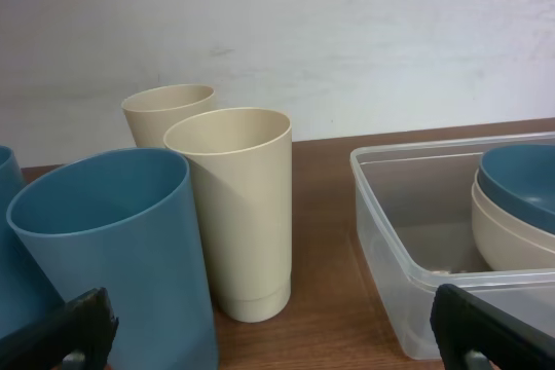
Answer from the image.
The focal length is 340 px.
Considering the blue bowl @ (541, 180) and the blue cup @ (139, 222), the object farther from the gripper's fingertips is the blue bowl.
the depth move for the container @ (413, 176) to reach the blue cup, relative to the camera, is closer
Horizontally, the gripper falls on this side of the container @ (413, 176) in the photo: left
